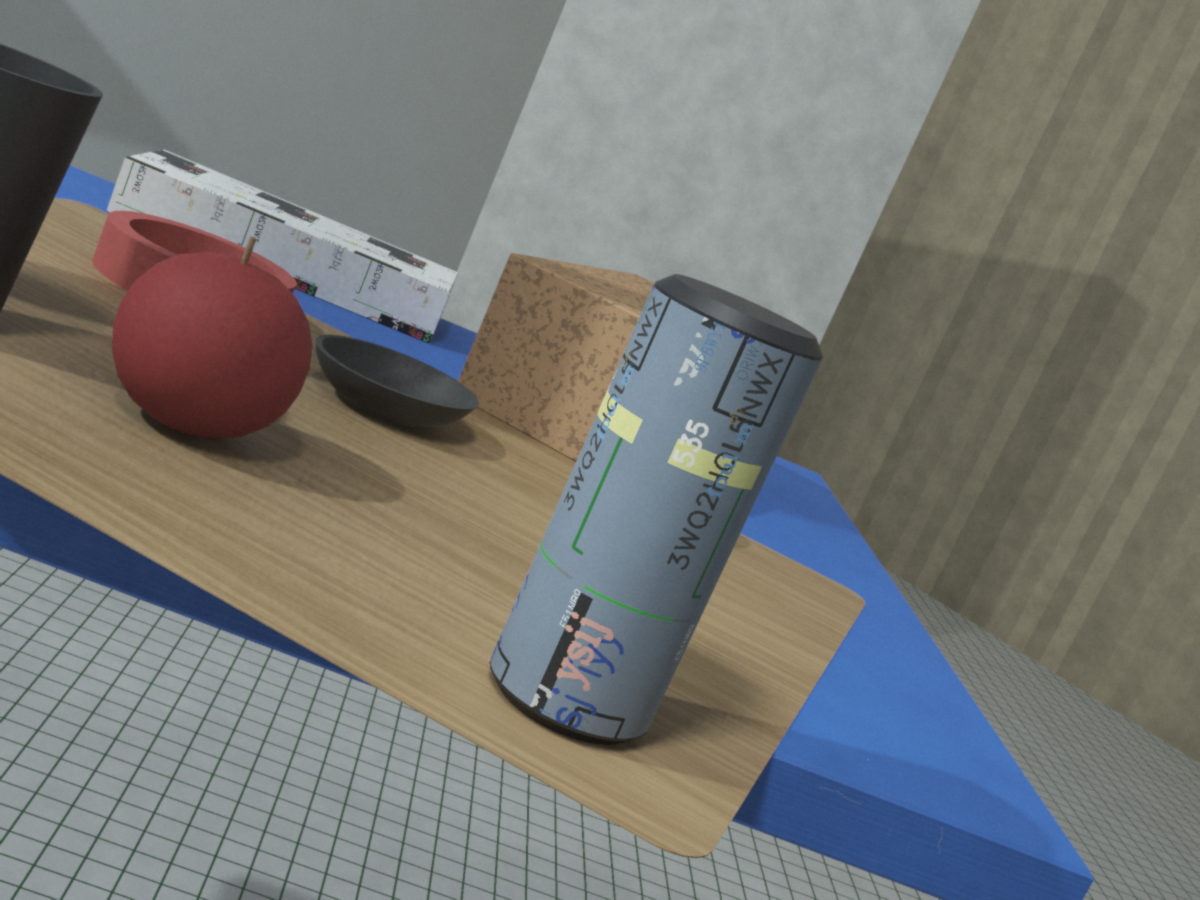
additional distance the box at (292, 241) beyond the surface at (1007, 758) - 0.3 meters
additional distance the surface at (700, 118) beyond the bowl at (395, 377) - 1.8 meters
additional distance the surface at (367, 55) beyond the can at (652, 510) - 3.3 meters
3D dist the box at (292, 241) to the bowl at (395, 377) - 0.2 meters
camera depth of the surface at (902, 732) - 0.6 meters
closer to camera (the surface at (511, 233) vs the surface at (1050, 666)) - The surface at (511, 233)
